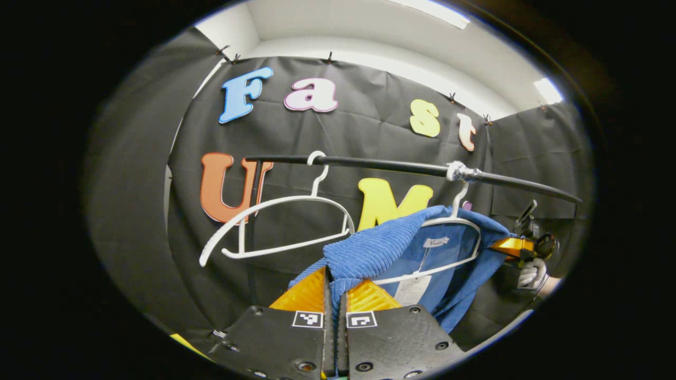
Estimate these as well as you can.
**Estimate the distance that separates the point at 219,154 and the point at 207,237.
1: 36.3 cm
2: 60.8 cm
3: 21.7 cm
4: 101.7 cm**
1

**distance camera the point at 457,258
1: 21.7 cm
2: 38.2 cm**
1

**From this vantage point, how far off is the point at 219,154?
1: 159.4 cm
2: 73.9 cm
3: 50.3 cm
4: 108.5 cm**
3

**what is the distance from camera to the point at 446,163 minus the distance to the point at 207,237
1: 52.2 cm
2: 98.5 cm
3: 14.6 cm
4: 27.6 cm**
3

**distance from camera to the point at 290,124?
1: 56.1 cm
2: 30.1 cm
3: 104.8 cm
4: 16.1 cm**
1

